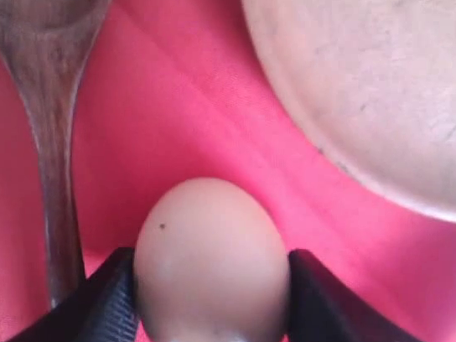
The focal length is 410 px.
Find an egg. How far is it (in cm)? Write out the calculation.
Position in the image: (213, 274)
Endpoints: (135, 279), (289, 279)
Size in pixels = 289 - 135 = 154 px
Actual size: about 3.9 cm
Depth = focal length * actual size / size in pixels = 410 * 3.9 / 154 = 10.4 cm
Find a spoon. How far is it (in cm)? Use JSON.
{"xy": [43, 23], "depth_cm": 9.9}
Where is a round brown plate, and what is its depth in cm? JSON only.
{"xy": [371, 62], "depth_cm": 10.5}
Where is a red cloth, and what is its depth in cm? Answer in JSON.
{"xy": [179, 105], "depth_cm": 11.3}
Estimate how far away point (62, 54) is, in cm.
10.2
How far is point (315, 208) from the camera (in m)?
0.123
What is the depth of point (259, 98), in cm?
11.3
